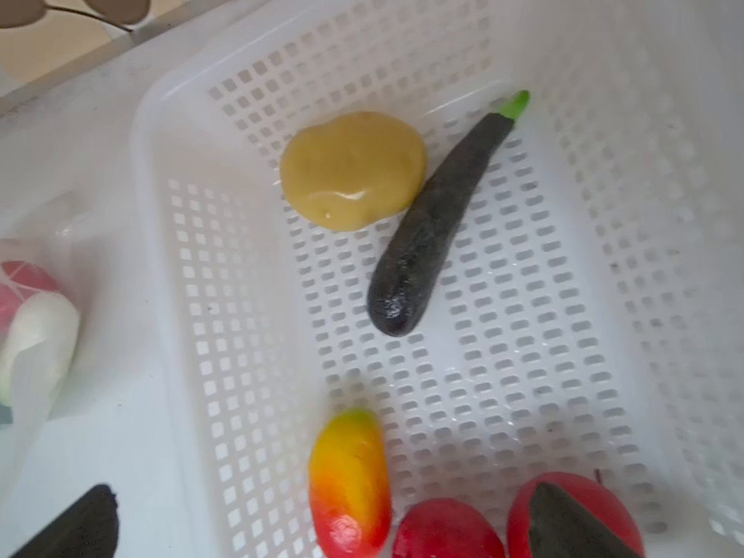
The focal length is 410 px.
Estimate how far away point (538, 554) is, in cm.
9.1
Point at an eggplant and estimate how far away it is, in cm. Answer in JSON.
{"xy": [433, 235], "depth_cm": 24.2}
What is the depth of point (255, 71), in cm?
24.0
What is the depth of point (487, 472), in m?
0.253
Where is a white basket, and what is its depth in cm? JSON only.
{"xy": [676, 235], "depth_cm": 18.0}
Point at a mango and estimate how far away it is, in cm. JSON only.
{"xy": [347, 485], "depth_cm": 23.5}
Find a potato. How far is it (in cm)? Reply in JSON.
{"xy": [350, 171], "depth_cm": 24.8}
